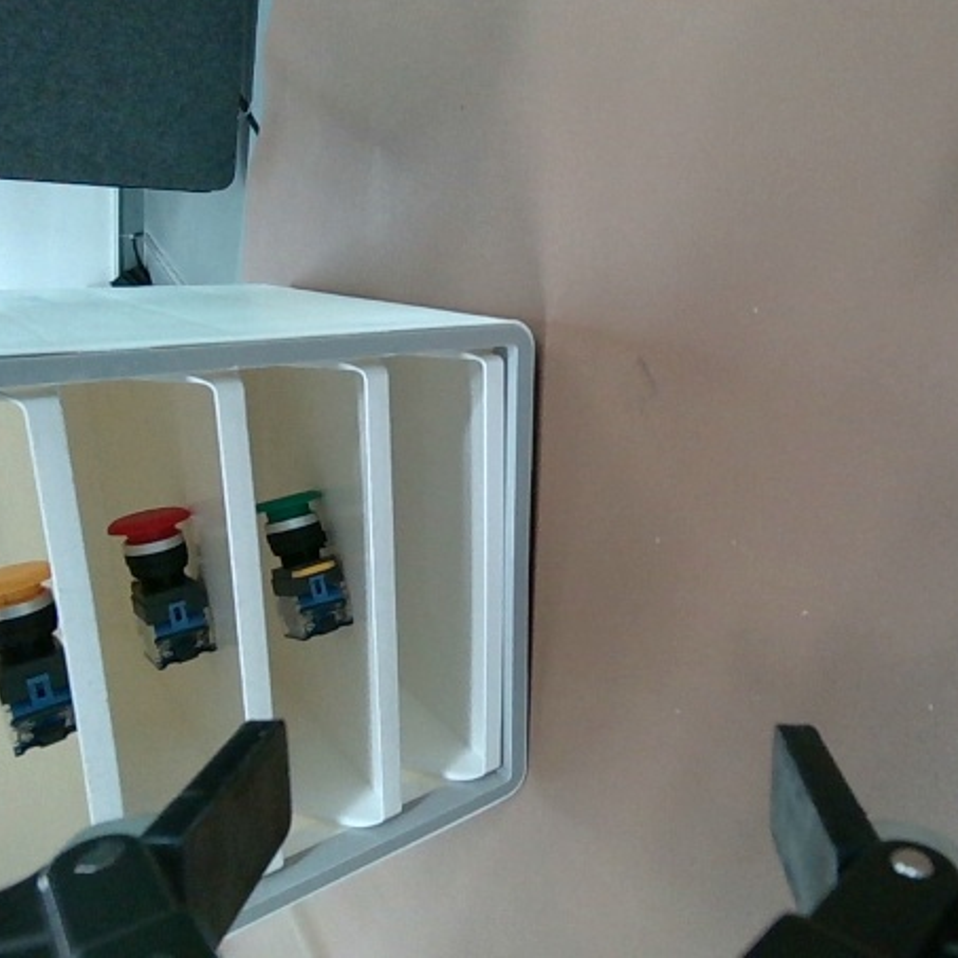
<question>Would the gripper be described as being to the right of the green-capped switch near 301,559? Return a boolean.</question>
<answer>true</answer>
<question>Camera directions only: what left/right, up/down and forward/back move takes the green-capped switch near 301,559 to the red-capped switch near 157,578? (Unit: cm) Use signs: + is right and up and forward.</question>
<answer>(-6.5, -0.7, -2.7)</answer>
